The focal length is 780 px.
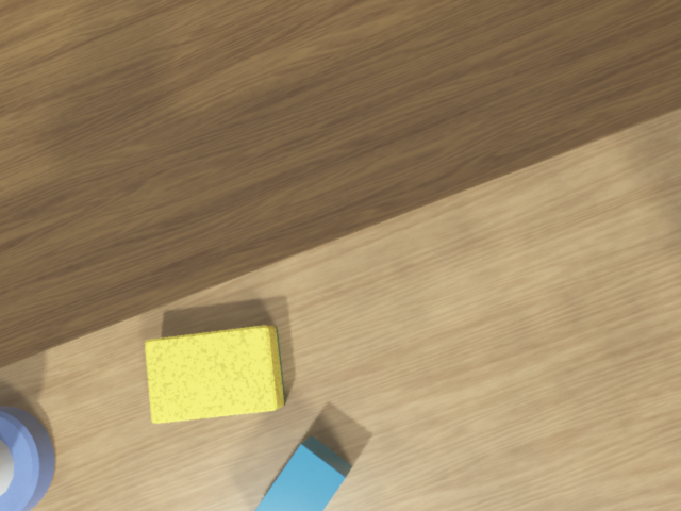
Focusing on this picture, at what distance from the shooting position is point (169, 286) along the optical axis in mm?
1366

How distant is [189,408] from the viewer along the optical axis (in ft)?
2.04

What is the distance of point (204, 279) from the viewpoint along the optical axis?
1360 millimetres

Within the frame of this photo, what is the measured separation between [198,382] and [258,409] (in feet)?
0.17

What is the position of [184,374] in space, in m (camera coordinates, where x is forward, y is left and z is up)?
(0.624, 0.126, -0.096)

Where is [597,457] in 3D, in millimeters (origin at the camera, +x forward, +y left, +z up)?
(619, -202, -159)

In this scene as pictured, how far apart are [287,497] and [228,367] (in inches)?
4.36

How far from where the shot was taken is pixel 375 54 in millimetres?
1367

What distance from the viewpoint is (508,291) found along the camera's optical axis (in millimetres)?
641

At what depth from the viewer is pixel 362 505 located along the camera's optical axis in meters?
0.64

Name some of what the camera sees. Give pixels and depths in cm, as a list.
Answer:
- sponge (214, 374): 62.1 cm

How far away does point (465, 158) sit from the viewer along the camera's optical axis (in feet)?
4.36

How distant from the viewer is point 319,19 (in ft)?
4.55

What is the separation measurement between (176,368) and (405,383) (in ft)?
0.62

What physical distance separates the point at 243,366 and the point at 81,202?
0.90m
